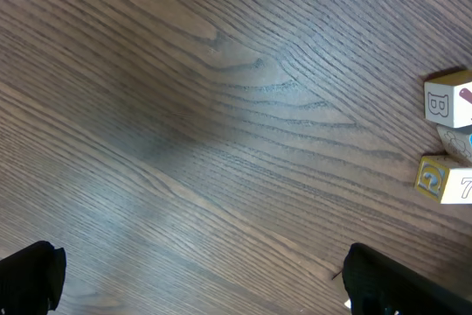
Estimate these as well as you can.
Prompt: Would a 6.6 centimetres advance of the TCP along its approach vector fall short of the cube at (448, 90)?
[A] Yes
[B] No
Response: A

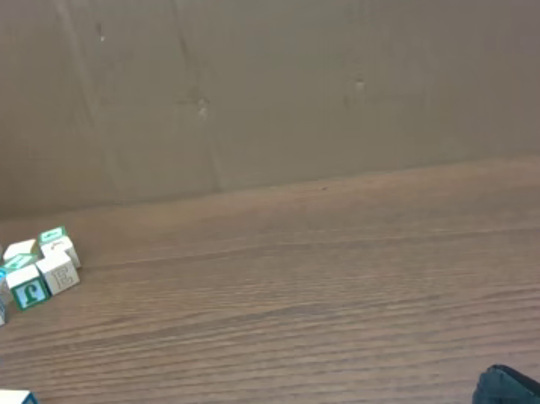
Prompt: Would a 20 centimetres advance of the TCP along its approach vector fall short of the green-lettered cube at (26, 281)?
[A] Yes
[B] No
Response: A

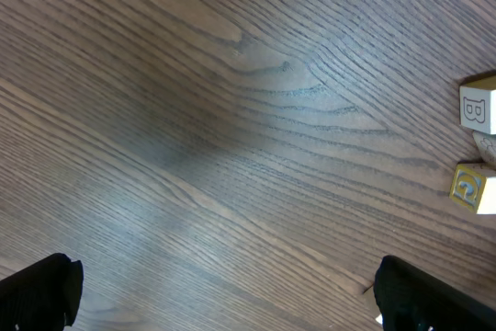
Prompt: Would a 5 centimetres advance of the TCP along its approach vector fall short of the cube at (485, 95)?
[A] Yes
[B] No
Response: A

